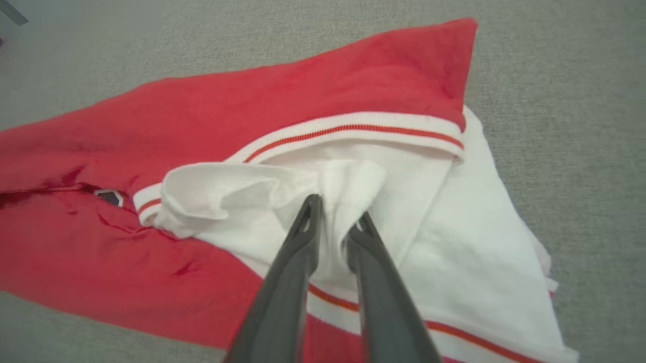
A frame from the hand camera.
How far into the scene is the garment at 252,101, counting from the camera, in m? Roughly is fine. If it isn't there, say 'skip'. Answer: approx. 0.16 metres
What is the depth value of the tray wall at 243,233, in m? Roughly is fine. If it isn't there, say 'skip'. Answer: skip
